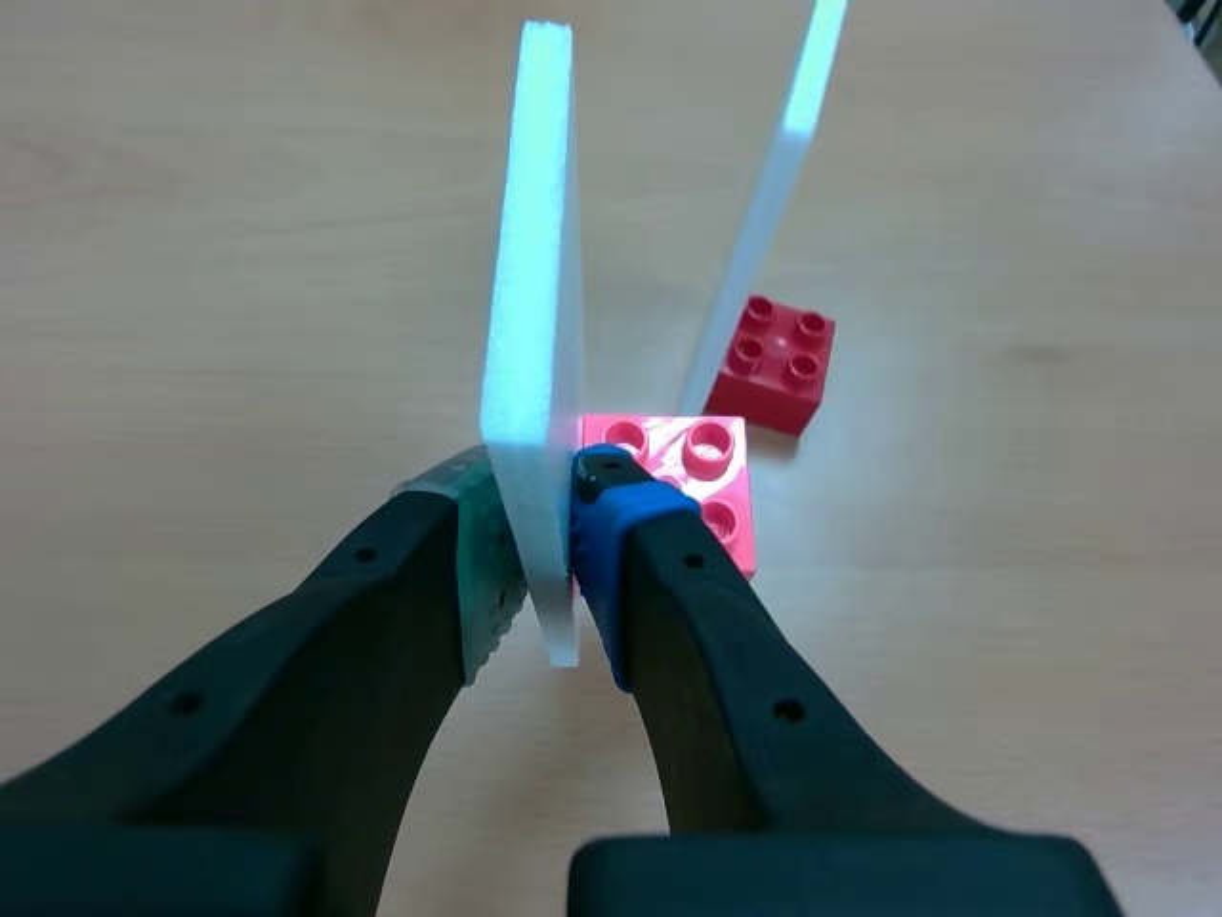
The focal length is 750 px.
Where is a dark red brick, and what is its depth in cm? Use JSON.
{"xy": [770, 358], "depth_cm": 21.9}
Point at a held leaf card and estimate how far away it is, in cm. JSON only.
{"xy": [535, 268], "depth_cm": 7.7}
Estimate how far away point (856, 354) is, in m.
0.248
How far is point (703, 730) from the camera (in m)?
0.070
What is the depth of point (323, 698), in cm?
7.4
